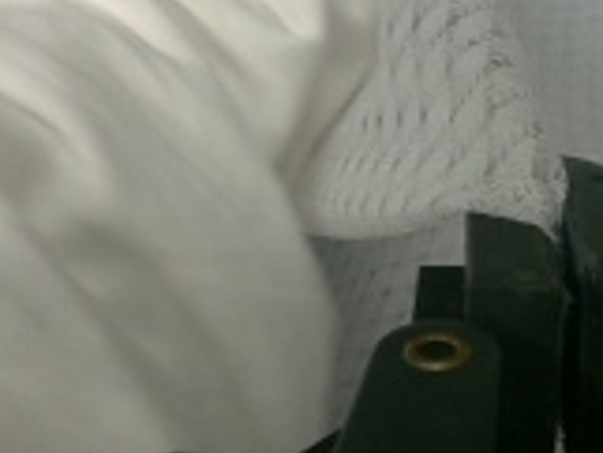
- What's the spatial distance between the spot at (593, 80) and the spot at (9, 365)? Report lengths in centimeters. Leave out the unit.
= 16.2
- What's the spatial distance between the spot at (593, 24) and the spot at (597, 204)? Report lengths in centimeters. Leave out the unit.
= 14.5
- What's the spatial distance between the spot at (440, 346) and the spot at (316, 350)? Report lengths in centimeters. Leave out the unit.
= 12.0
- Tell me the distance from the viewpoint to the spot at (593, 80). Report lengths in centimeters. Leave out the unit.
= 21.6
- Compute the depth of the spot at (316, 350) in camera coordinates. Report lengths in centimeters. Leave out the unit.
= 19.5
